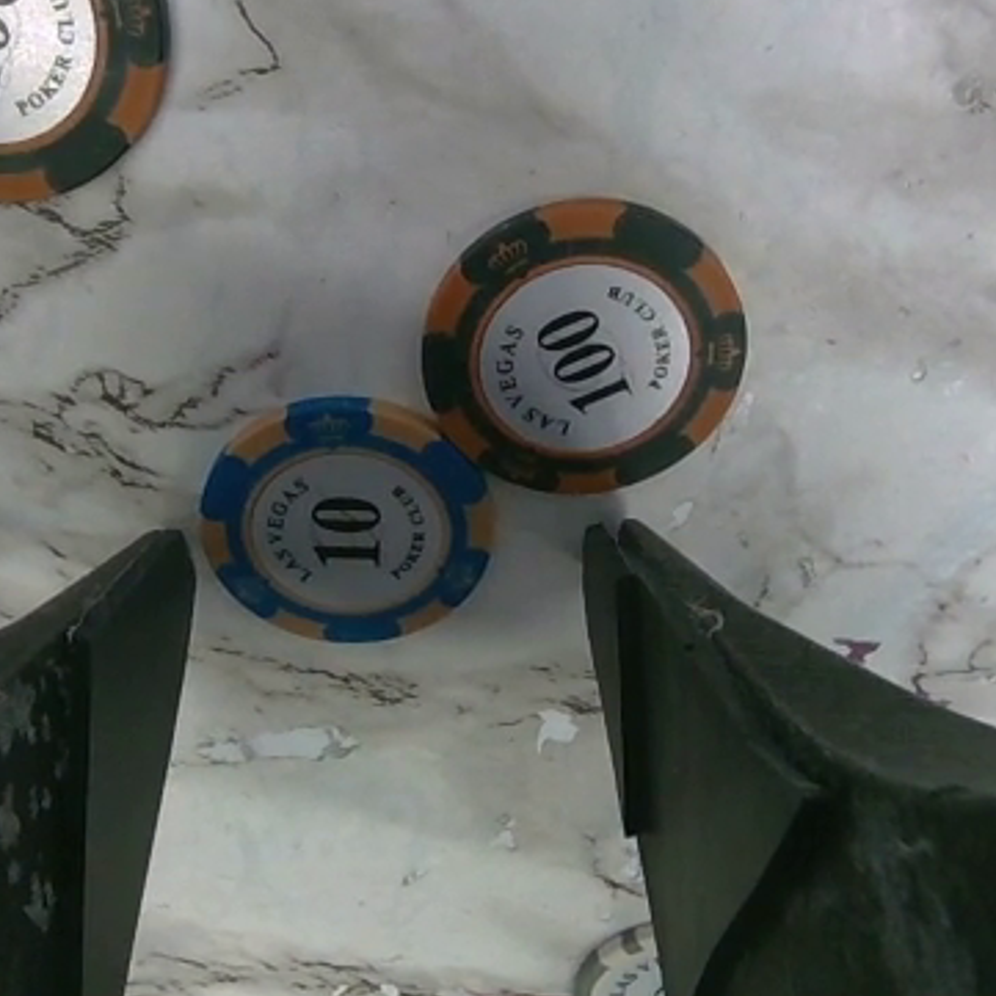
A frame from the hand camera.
Operator: Before I pick it up, is the blue poker chip wider than 2.2 in? Return a boolean.
Robot: False
